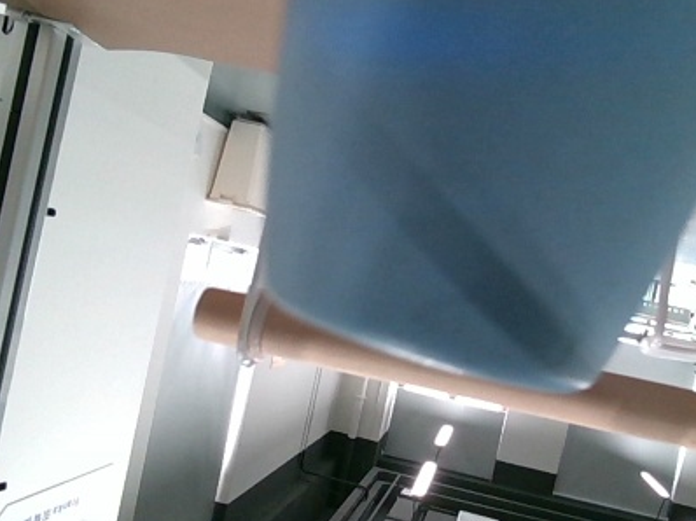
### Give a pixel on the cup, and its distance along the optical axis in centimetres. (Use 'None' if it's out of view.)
522,118, 10 centimeters

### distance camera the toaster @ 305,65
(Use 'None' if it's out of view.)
None

